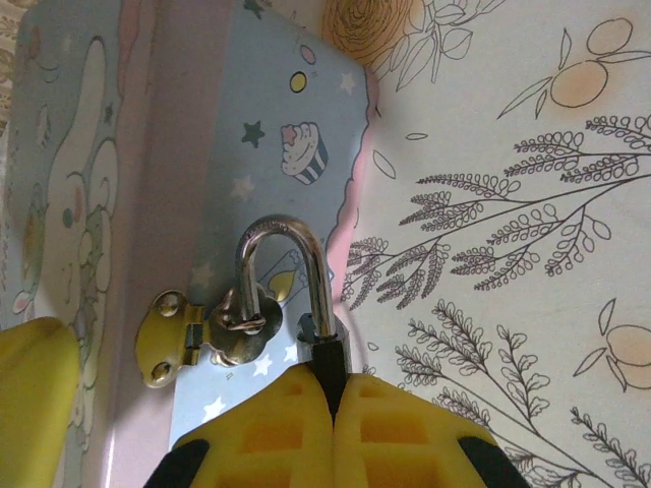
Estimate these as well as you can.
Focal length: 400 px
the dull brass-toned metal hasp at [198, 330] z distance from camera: 9.2 cm.
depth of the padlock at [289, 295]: 11.8 cm.
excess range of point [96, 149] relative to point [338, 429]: 2.5 cm.
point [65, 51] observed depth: 11.2 cm.
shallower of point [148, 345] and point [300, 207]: Point [148, 345].
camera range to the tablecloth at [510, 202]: 10.2 cm.
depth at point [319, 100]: 10.7 cm.
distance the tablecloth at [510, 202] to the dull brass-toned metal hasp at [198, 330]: 8.4 cm.
